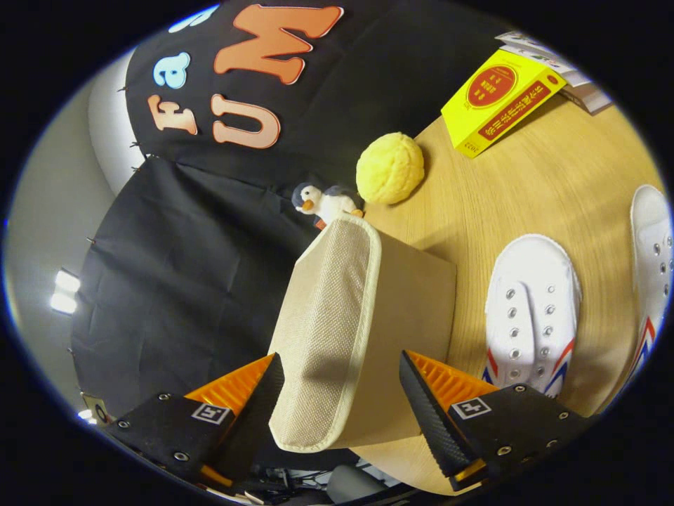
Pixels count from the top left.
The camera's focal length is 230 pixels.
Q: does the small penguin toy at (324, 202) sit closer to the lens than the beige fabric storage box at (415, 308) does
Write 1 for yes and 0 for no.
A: 0
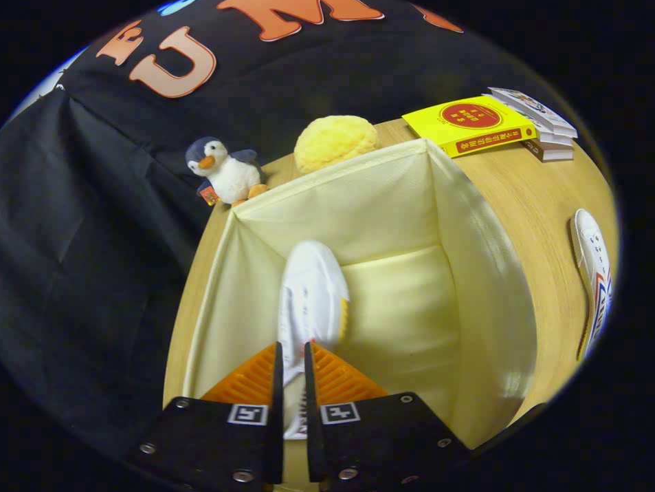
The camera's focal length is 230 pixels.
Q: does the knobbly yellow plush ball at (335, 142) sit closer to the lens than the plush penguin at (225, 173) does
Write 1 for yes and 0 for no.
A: 1
